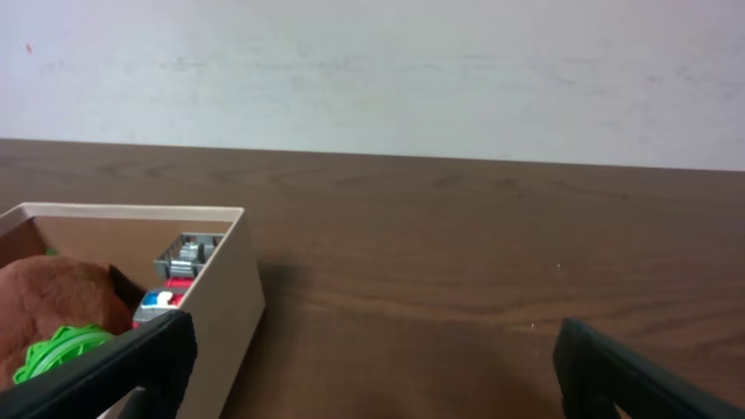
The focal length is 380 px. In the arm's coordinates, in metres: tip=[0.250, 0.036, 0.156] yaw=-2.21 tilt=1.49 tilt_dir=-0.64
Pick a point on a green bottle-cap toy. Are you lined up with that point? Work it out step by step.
Green bottle-cap toy: pixel (73, 341)
Where the gripper would land if lowered vertically: below the image
Gap right in the image ≈ -0.174 m
Gap up in the image ≈ 0.082 m
Image right, in the arm's axes = (cos(yaw), sin(yaw)) = (cos(-2.21), sin(-2.21)) = (-0.597, -0.803)
Image up, in the arm's axes = (-sin(yaw), cos(yaw)) = (0.803, -0.597)
Move = gap right × image right + gap up × image up = -0.174 × (-0.597, -0.803) + 0.082 × (0.803, -0.597) = (0.170, 0.091) m
New position = tip + move = (0.250, 0.036) + (0.170, 0.091) = (0.420, 0.127) m
Length of the move = √(0.170² + 0.091²) = 0.193 m
Lined up (within 0.02 m)? 0.193 ≥ 0.02, so no
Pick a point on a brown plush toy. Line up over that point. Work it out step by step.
Brown plush toy: pixel (58, 292)
Where the gripper would land if lowered vertically: below the image
Gap right in the image ≈ -0.203 m
Gap up in the image ≈ 0.114 m
Image right, in the arm's axes = (cos(yaw), sin(yaw)) = (cos(-2.21), sin(-2.21)) = (-0.597, -0.803)
Image up, in the arm's axes = (-sin(yaw), cos(yaw)) = (0.803, -0.597)
Move = gap right × image right + gap up × image up = -0.203 × (-0.597, -0.803) + 0.114 × (0.803, -0.597) = (0.213, 0.095) m
New position = tip + move = (0.250, 0.036) + (0.213, 0.095) = (0.463, 0.131) m
Length of the move = √(0.213² + 0.095²) = 0.233 m
Lined up already (within 0.02 m)? 0.233 ≥ 0.02, so no
